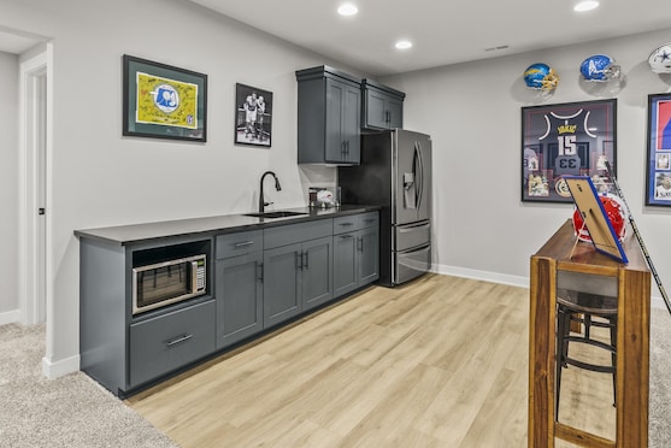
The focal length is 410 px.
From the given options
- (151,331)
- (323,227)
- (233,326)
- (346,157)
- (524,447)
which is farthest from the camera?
(346,157)

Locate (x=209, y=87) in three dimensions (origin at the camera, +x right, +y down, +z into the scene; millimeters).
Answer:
(-1035, -1119, 3295)

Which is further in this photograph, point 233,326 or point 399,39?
point 399,39

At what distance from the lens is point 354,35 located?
394 cm

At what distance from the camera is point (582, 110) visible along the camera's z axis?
13.6 ft

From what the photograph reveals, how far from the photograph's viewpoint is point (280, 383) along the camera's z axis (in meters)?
2.45

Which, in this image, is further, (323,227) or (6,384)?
(323,227)

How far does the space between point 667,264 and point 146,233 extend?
4.50 meters

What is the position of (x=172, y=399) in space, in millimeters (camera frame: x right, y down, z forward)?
(-897, 964, 2264)

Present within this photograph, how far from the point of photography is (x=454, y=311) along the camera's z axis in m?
3.76

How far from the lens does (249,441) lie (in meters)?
1.92

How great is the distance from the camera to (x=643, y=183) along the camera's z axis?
3.90m

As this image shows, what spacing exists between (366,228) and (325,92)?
145 cm

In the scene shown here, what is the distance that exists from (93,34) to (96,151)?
2.45 feet

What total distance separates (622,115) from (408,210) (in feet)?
7.35

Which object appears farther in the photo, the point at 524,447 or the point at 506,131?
the point at 506,131

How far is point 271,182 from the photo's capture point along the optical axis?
401cm

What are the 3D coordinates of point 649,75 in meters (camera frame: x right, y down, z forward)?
(2.94, -1.39, 3.81)

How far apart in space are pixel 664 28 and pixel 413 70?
8.17 feet

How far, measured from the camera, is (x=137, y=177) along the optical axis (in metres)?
2.86

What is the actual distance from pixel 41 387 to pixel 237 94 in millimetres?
2533

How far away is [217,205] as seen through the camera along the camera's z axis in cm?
346

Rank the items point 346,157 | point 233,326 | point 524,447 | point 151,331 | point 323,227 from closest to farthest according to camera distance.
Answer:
point 524,447 → point 151,331 → point 233,326 → point 323,227 → point 346,157
